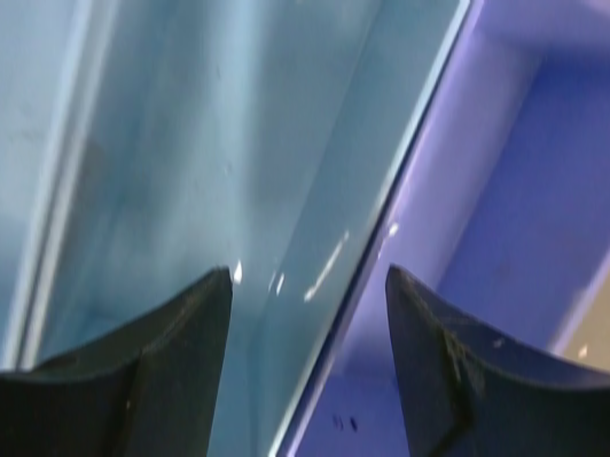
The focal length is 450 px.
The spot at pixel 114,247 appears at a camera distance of 18 centimetres.
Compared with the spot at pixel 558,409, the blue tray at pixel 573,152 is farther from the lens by 10 centimetres.
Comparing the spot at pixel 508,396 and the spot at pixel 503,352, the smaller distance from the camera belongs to the spot at pixel 508,396.
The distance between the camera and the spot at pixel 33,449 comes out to 5 centimetres.
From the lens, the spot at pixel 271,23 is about 16 centimetres away.
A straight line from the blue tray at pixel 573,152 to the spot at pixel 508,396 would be 13 centimetres long.
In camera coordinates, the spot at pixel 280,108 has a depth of 17 centimetres.
